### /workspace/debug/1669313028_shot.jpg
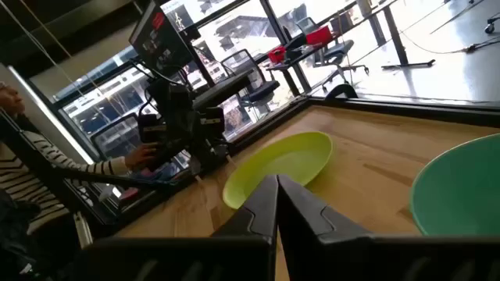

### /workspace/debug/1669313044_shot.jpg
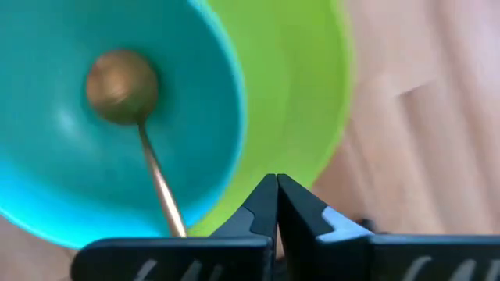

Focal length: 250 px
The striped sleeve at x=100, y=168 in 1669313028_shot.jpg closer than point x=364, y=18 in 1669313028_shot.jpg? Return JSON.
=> {"answer": true}
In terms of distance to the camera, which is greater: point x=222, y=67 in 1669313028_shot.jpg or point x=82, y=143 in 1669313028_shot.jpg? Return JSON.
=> {"answer": "point x=222, y=67 in 1669313028_shot.jpg"}
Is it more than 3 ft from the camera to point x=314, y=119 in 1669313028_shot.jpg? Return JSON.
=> {"answer": false}
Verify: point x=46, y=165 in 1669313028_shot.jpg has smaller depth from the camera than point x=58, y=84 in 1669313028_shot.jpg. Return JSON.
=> {"answer": true}
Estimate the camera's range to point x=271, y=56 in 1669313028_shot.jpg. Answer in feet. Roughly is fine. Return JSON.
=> {"answer_ft": 10}
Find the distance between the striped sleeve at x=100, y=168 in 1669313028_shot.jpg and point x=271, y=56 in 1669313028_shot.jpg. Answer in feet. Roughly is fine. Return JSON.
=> {"answer_ft": 9}
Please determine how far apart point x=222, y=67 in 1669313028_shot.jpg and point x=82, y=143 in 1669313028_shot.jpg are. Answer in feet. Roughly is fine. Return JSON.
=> {"answer_ft": 6}
